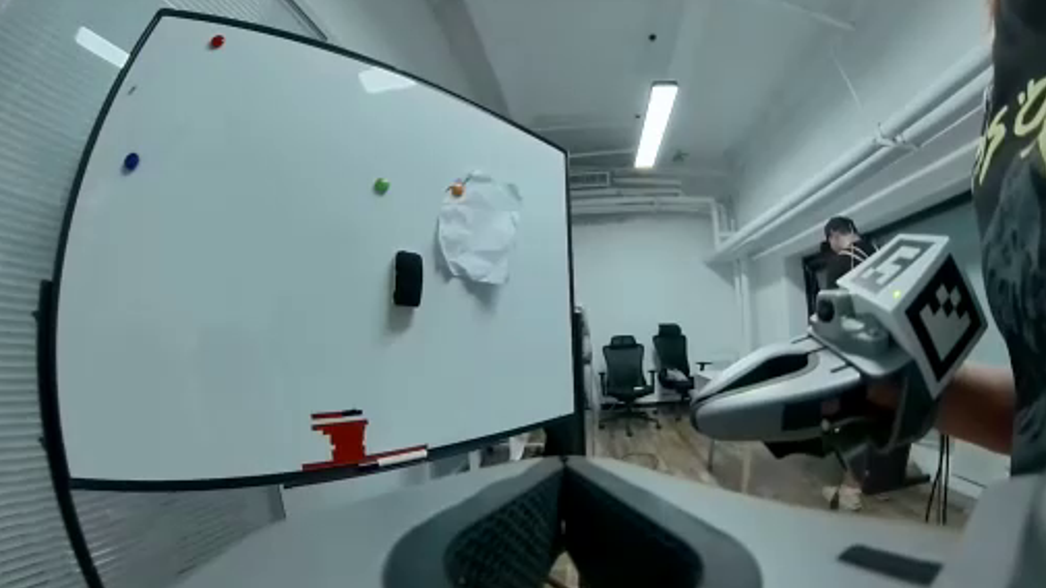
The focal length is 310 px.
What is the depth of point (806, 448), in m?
0.186
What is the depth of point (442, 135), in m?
0.676
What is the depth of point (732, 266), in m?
3.536
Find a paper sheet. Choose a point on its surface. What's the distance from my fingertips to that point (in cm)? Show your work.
Where the fingertips would meet: pixel (581, 450), depth ≈ 11.0 cm
Paper sheet: pixel (477, 224), depth ≈ 71.4 cm
Forward = object depth − fingertip depth = 71.4 − 11.0 = 60.4 cm
Right of the fingertips ≈ -20.3 cm
Down from the fingertips ≈ -25.0 cm
Distance = √(forward² + right² + down²) = √(60.4² + (-20.3)² + (-25.0)²) = 68.4 cm
